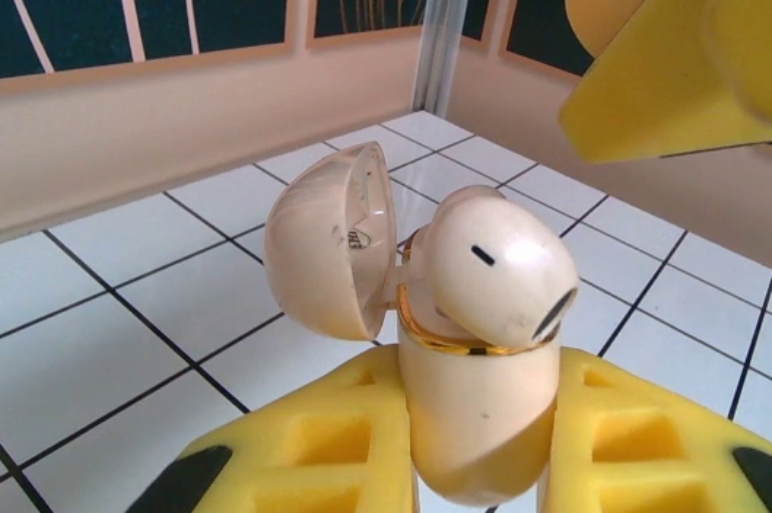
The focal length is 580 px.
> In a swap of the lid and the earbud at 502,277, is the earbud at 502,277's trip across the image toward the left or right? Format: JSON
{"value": "left"}
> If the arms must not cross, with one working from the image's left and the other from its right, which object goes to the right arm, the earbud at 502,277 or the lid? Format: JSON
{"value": "the earbud"}
